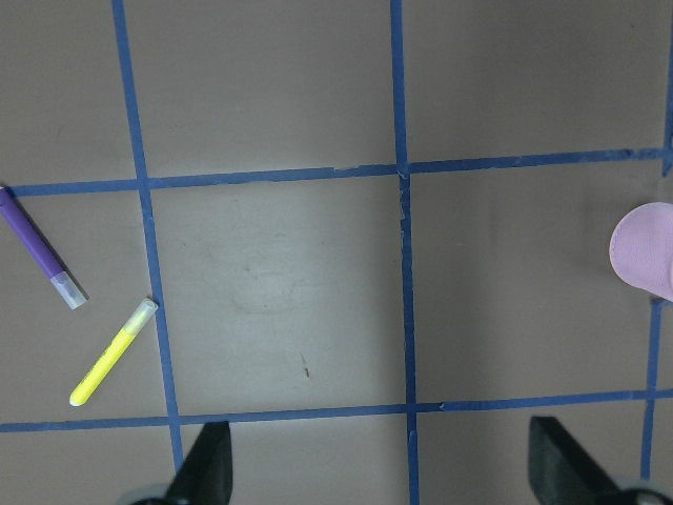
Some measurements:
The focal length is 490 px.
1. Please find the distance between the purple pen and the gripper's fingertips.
0.439 m
